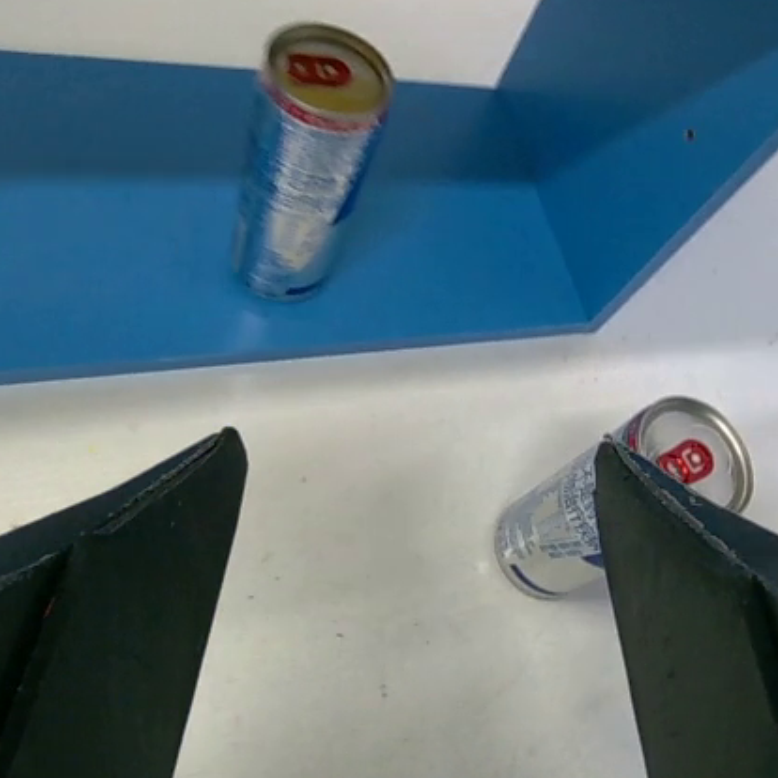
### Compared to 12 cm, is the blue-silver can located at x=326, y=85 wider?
nope

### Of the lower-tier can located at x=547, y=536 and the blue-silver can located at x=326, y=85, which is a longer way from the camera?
The lower-tier can is the more distant one.

